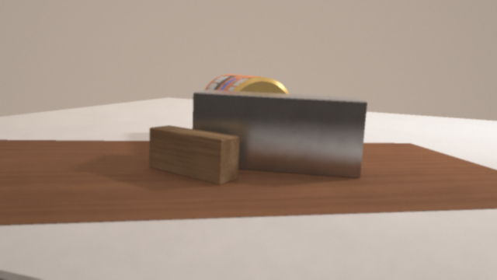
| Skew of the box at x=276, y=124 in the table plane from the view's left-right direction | 7 degrees |
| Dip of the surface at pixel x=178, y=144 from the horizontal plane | 90 degrees |
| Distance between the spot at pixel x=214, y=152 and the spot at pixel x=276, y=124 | 6.3cm |
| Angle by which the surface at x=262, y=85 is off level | 89 degrees |
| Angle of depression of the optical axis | 10 degrees |
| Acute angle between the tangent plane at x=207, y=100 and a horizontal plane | 90 degrees |
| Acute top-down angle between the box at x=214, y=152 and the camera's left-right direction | 35 degrees |
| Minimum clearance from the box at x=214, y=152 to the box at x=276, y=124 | 0.7cm |
